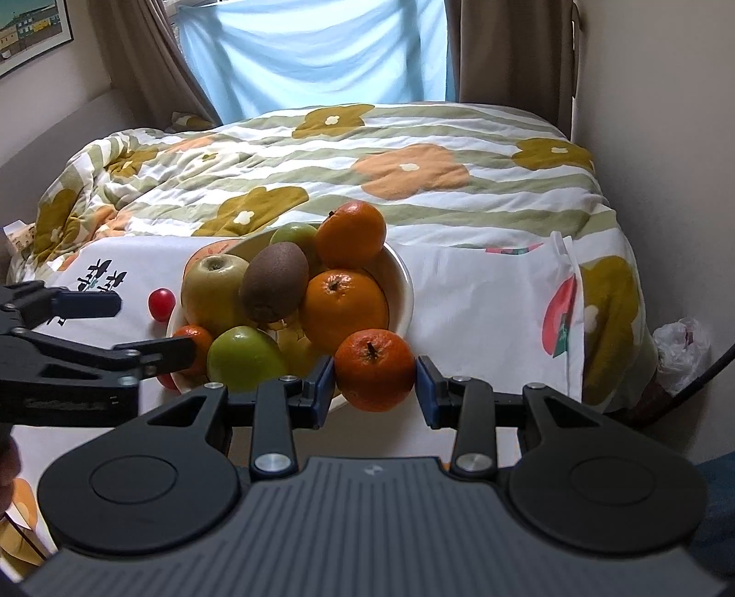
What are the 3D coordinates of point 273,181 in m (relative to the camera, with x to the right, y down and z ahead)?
(-0.257, -0.268, 0.846)

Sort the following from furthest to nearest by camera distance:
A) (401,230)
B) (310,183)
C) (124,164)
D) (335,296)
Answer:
(124,164), (310,183), (401,230), (335,296)

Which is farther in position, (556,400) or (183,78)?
(183,78)

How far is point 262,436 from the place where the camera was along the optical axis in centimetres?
6.7

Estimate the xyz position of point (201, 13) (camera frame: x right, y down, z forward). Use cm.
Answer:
(-83.4, -132.9, 112.6)

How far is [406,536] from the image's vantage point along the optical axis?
0.131ft

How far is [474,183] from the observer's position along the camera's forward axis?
736 millimetres

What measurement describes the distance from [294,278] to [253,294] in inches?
1.19

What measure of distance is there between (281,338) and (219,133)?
4.096 feet

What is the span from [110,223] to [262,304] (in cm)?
109.3

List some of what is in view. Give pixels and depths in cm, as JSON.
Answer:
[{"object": "small mandarin", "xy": [203, 347], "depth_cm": 21.4}]

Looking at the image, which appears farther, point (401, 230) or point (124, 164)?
point (124, 164)

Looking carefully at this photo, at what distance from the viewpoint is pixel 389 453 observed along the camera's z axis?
0.198m

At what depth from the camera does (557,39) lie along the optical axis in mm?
887

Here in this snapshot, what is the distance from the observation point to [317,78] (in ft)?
4.498

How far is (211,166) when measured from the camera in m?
1.004

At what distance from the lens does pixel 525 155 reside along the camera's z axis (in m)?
0.798

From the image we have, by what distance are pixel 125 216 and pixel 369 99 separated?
1.139 metres
